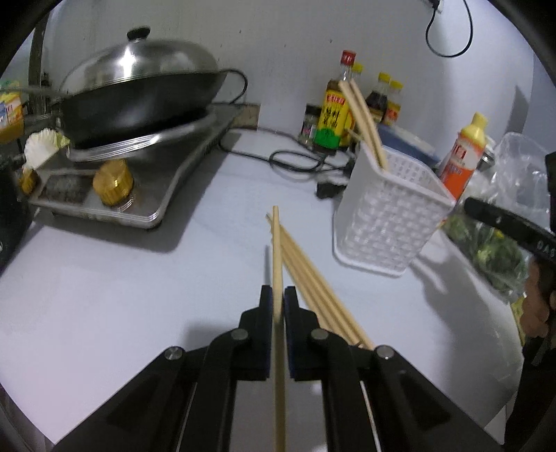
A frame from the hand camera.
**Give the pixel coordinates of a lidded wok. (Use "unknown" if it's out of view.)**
(138, 83)

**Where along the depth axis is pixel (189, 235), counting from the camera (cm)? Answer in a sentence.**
That's 22.9 centimetres.

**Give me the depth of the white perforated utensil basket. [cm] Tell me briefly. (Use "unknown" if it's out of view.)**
Depth: 17.6 centimetres.

